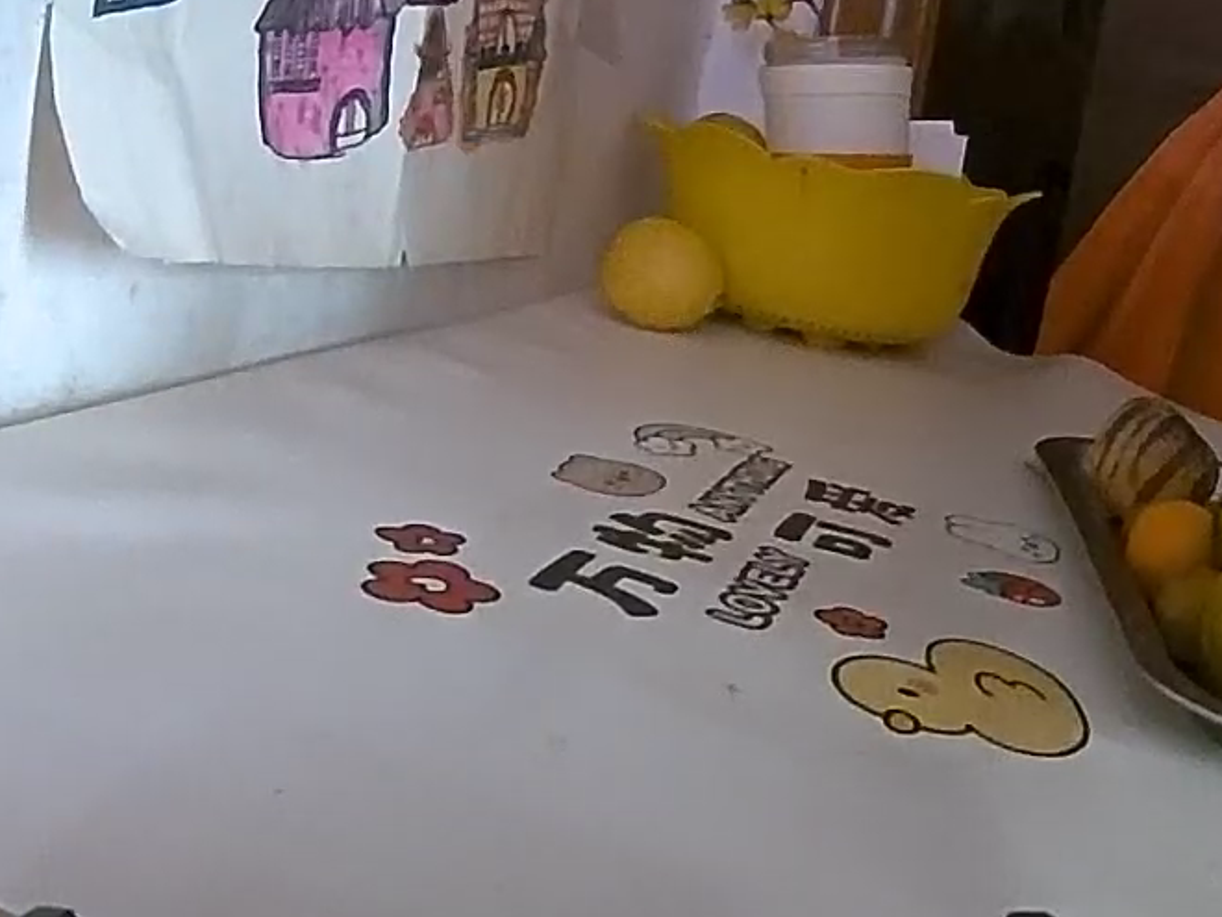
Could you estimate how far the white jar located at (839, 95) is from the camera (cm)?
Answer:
The white jar located at (839, 95) sits about 67.2 centimetres away.
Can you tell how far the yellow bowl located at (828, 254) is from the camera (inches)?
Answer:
The depth is 26.4 inches.
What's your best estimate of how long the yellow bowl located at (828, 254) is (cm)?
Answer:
17.0 centimetres or so.
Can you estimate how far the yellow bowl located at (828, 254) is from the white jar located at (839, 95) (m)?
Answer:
Roughly 0.089 metres.
